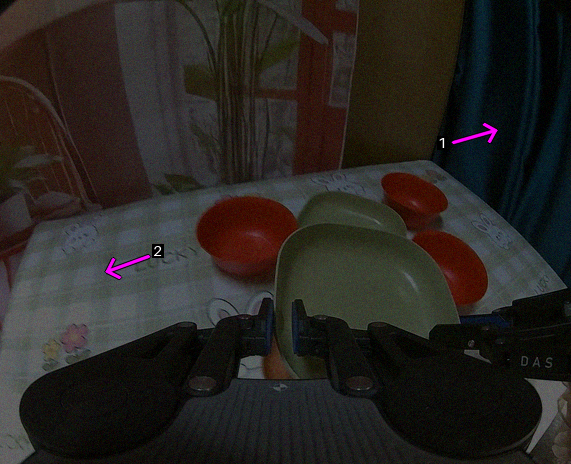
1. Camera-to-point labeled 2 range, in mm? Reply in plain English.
296 mm from the camera.
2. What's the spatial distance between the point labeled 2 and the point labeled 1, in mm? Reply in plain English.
roughly 810 mm
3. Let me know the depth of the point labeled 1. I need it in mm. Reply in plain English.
Roughly 445 mm from the viewpoint.
